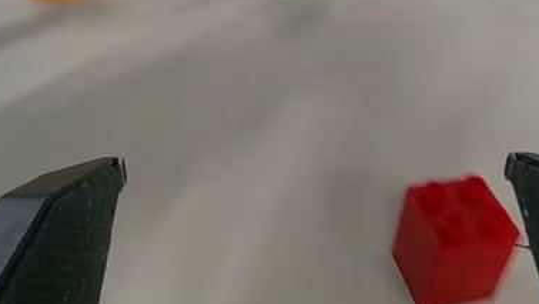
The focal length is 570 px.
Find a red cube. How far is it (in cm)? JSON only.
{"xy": [458, 236], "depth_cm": 19.3}
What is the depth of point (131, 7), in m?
0.386
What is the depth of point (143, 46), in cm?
34.8
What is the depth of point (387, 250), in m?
0.233
